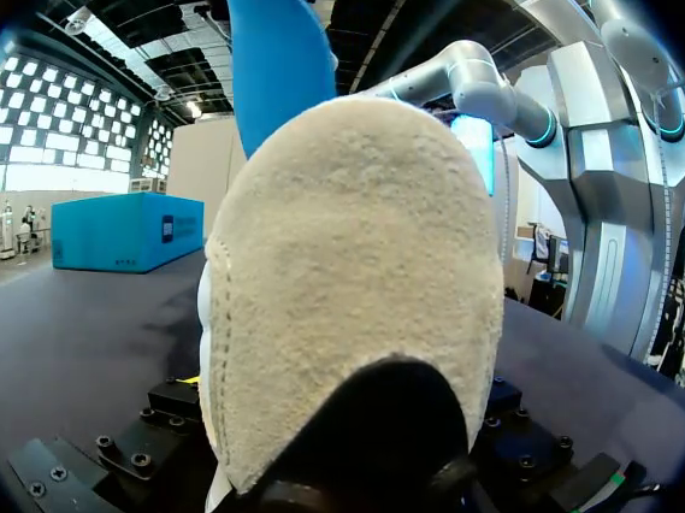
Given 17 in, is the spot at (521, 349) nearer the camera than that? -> Yes
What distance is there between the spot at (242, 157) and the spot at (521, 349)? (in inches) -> 100.0 in
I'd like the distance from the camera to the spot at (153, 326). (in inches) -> 7.1 in
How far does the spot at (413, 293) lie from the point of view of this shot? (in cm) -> 4.6 cm
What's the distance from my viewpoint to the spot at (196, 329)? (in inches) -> 7.7 in
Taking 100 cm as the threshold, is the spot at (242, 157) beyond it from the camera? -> Yes
